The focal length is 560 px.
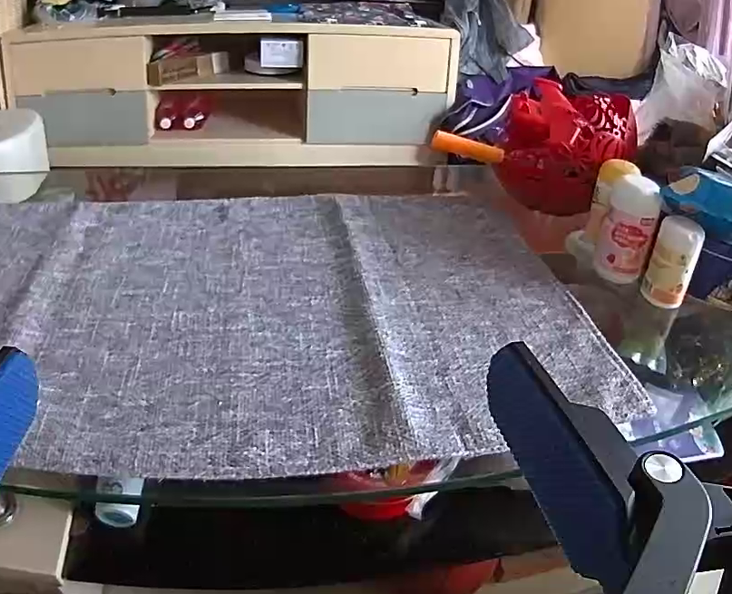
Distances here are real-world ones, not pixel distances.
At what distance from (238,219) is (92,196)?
7.78 inches

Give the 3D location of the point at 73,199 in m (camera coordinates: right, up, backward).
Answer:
(-0.359, 0.113, -0.615)

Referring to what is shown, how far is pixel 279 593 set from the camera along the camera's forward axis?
569mm

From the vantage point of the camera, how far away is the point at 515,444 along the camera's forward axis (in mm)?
107

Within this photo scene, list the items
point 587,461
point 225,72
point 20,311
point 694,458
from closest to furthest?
point 587,461 → point 694,458 → point 20,311 → point 225,72

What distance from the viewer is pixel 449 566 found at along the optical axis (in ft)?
1.579

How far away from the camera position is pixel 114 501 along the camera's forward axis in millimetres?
306

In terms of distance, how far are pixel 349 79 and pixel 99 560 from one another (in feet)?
5.027

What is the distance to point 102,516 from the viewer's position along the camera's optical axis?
442 millimetres

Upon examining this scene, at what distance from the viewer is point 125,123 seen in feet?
5.246

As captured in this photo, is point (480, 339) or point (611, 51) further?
point (611, 51)

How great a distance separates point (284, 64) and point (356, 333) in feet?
4.577

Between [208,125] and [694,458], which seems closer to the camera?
[694,458]

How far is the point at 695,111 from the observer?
672mm

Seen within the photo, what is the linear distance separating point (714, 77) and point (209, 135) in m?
1.487

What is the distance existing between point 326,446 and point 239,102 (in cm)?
170.7

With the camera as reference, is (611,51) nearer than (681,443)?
No

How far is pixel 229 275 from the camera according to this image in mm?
515

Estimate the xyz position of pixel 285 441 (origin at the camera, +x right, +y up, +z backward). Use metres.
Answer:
(-0.050, -0.096, -0.359)

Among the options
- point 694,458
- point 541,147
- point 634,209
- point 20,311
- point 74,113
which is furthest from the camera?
point 74,113

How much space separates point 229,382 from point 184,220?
0.867 feet

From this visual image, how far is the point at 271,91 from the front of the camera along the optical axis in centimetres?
181.8

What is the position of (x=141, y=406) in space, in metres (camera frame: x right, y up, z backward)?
(-0.152, -0.081, -0.365)
